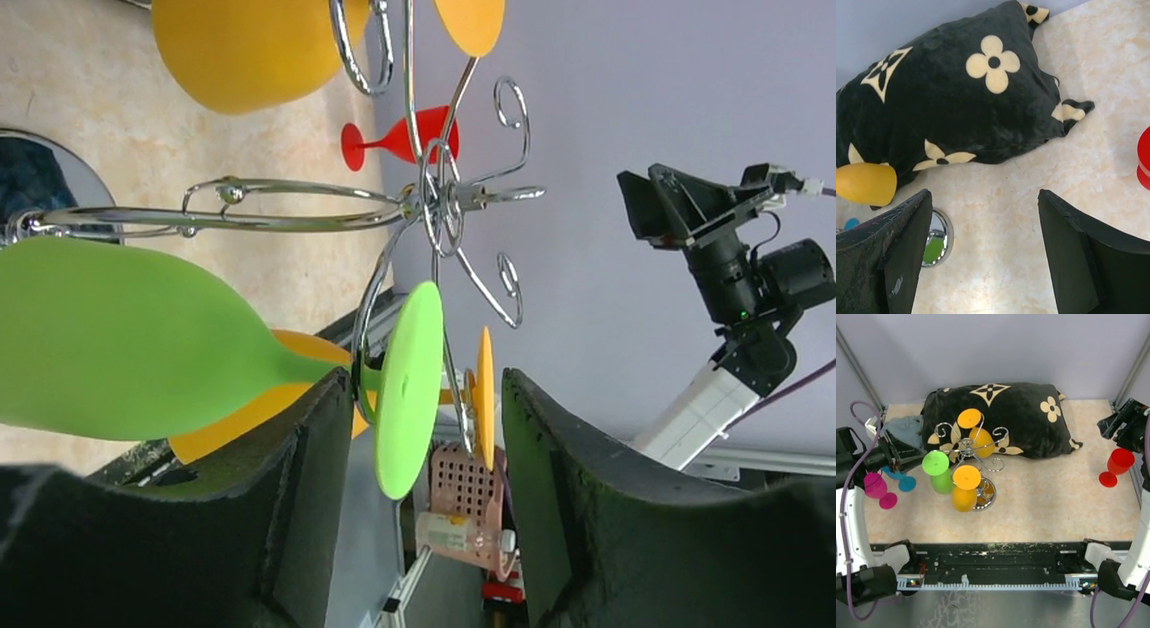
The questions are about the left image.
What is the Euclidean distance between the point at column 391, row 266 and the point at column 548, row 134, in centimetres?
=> about 36cm
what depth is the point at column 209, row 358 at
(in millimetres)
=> about 185mm
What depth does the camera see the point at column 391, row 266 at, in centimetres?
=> about 96cm
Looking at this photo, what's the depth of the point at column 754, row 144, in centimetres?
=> about 76cm
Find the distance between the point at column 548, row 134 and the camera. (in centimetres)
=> about 85cm
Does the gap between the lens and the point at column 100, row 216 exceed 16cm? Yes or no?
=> yes
